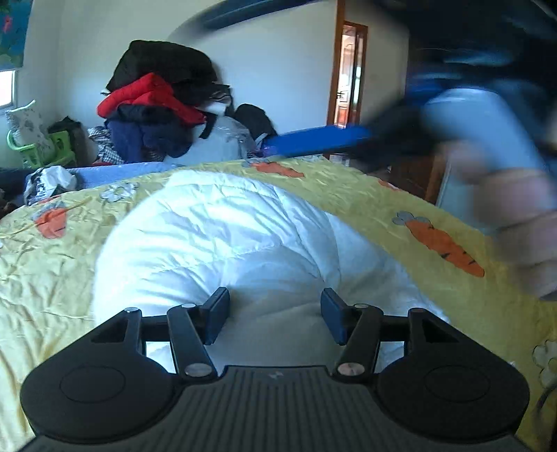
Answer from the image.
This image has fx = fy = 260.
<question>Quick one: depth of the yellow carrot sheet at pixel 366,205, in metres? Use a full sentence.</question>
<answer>In camera coordinates, the yellow carrot sheet at pixel 366,205 has a depth of 0.543 m.</answer>
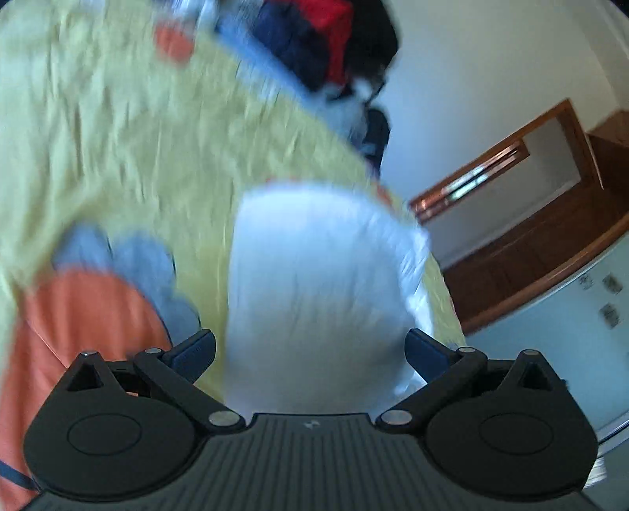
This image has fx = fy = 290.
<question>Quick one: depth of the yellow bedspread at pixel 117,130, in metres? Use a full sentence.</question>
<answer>In camera coordinates, the yellow bedspread at pixel 117,130 has a depth of 0.176 m.</answer>
